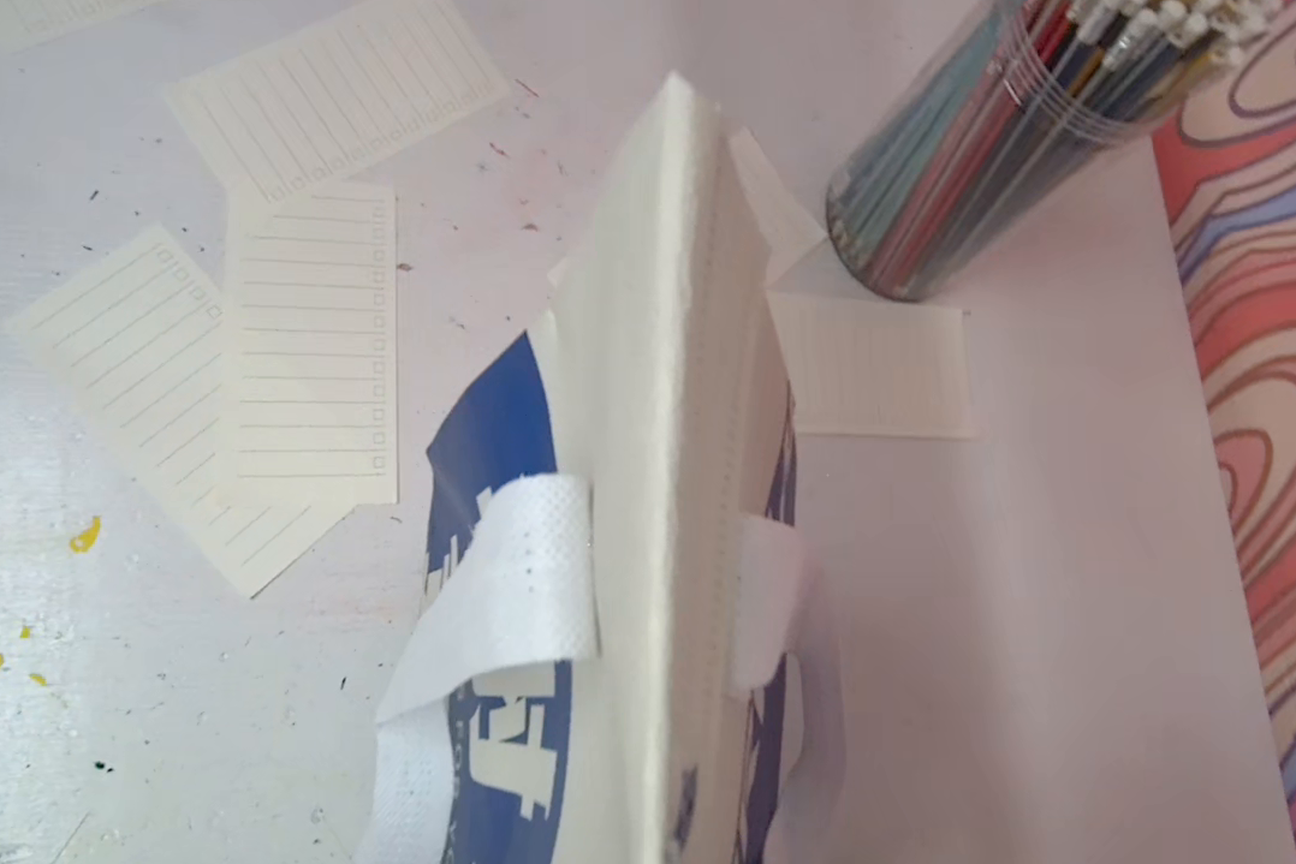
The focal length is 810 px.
### How long is the white receipt seen at x=384, y=73 in reality?
A) 0.9 in B) 5.4 in C) 1.6 in D) 3.0 in
B)

### Does the white receipt seen at x=384, y=73 measure less than 1.7 in from side to side?
A) No B) Yes
A)

### At what distance from the camera does the white receipt seen at x=384, y=73 appear?
A) 15.3 in B) 7.1 in C) 32.6 in
A)

